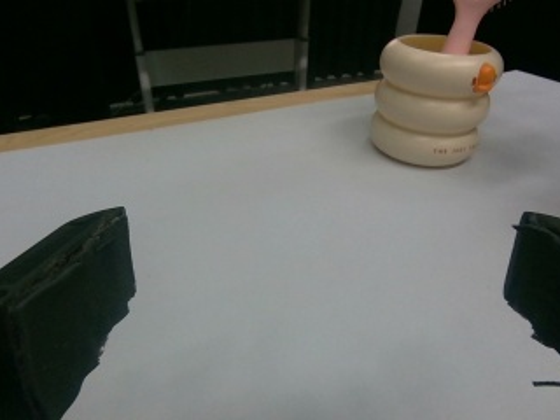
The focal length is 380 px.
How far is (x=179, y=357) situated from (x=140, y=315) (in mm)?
36

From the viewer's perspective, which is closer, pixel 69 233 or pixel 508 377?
pixel 69 233

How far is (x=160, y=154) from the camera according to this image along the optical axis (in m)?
0.36

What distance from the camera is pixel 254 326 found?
0.20 m

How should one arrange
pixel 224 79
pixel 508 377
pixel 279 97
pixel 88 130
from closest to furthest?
pixel 508 377 → pixel 88 130 → pixel 279 97 → pixel 224 79

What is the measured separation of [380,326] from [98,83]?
5.663ft

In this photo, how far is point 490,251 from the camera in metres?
0.26

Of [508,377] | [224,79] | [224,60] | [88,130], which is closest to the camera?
[508,377]

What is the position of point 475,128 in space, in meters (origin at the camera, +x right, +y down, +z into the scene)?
(0.178, -0.074, 0.343)

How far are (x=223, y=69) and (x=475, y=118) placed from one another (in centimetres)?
163.9

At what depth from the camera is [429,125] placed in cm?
32.3

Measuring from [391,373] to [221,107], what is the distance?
0.42 m

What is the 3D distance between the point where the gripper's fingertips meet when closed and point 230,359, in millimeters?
106

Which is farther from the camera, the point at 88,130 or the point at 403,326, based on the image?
the point at 88,130

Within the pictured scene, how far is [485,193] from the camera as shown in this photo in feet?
1.05

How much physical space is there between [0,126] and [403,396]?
1843 mm

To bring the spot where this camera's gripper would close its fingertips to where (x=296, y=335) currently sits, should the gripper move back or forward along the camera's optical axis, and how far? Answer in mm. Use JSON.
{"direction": "forward", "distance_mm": 87}

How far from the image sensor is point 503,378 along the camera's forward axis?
182 mm

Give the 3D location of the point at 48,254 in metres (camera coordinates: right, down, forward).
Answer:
(-0.040, 0.008, 0.066)

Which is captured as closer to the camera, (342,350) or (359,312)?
(342,350)

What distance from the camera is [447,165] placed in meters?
0.35

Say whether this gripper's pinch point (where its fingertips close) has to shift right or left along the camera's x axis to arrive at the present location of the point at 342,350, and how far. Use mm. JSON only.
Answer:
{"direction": "right", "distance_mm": 21}

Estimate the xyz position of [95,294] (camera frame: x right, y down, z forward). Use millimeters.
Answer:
(-36, 16, 73)

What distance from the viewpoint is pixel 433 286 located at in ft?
0.76

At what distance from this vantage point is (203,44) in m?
1.73

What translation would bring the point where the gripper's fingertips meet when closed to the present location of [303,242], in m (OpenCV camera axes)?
(0.006, 0.015, 0.149)

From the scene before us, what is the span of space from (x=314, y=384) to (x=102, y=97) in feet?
5.75
